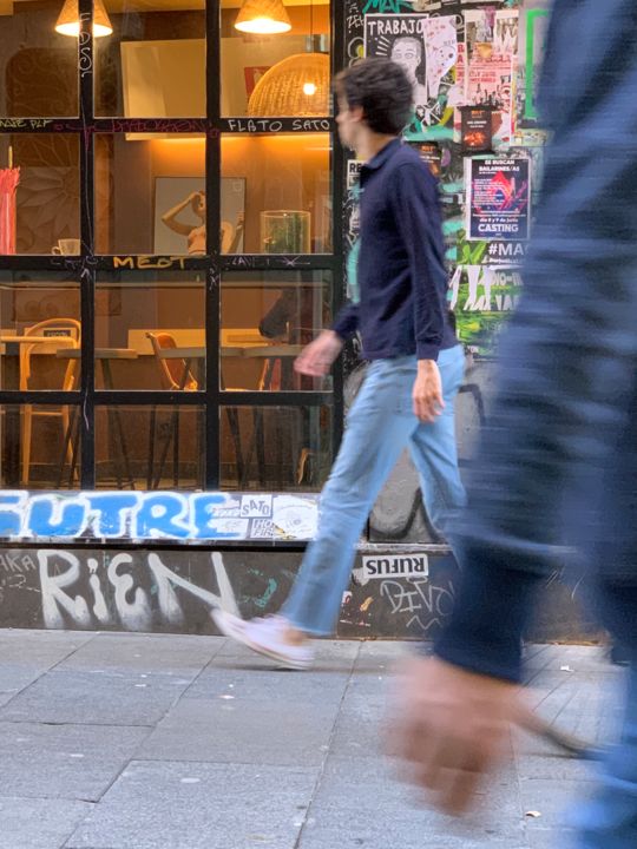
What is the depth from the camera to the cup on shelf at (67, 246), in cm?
646.9
